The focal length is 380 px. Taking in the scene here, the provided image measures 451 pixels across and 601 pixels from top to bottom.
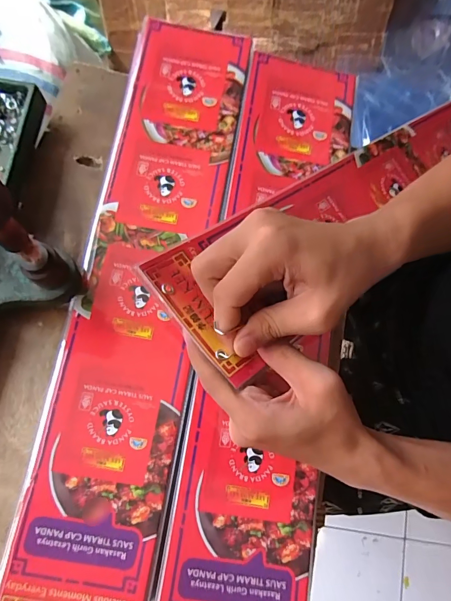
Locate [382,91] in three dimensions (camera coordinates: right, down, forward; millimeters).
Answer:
(483, -616, 1307)

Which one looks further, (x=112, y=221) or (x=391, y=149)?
(x=391, y=149)

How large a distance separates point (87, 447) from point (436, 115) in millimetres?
543

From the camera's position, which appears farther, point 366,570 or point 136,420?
point 366,570

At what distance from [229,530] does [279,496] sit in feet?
0.152

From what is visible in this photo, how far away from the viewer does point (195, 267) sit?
249 millimetres

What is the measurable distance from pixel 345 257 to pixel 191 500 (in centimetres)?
20.7

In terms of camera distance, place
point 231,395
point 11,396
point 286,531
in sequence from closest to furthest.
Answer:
point 231,395
point 286,531
point 11,396

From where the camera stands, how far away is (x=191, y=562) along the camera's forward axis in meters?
0.254

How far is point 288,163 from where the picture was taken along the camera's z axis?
0.396m

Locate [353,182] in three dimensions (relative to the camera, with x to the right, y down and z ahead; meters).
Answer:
(0.124, -0.107, 0.395)

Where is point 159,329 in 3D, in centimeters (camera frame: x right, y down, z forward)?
(-5.7, 3.0, 32.5)

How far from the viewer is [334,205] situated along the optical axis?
36.8cm

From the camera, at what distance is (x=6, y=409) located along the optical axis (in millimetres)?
314

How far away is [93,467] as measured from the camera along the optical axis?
28.1 cm

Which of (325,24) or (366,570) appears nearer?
(366,570)

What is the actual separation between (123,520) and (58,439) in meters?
0.083

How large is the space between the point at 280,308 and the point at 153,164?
0.709ft

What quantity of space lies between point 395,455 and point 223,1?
1.390 m

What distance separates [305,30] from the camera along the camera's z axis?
4.289ft

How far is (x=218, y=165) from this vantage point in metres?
0.388

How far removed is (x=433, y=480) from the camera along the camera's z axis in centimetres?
25.2

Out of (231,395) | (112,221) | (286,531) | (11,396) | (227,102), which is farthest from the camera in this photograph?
(227,102)
